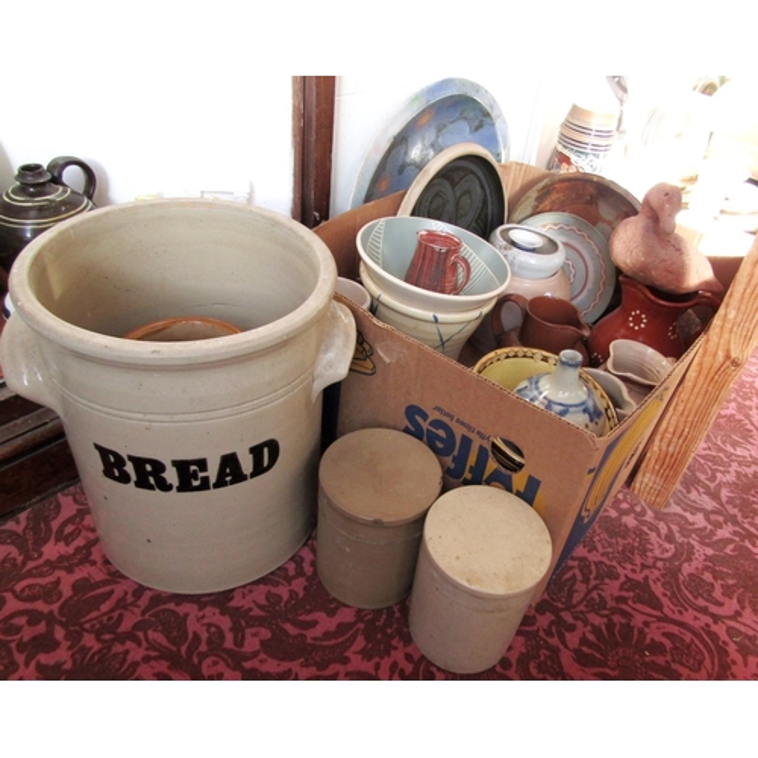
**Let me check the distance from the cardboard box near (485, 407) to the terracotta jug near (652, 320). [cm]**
approximately 30.9 centimeters

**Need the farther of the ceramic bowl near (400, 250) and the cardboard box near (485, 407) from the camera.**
the ceramic bowl

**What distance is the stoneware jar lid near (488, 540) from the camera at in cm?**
approximately 89.1 centimeters

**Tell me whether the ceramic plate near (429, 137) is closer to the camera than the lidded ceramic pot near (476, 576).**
nope

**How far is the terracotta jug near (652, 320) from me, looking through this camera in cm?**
approximately 110.0 centimeters

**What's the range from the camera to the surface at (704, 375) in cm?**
approximately 105.6 centimeters

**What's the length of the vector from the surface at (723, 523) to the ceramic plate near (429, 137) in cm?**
approximately 62.9 centimeters

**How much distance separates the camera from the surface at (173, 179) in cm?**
approximately 110.4 centimeters

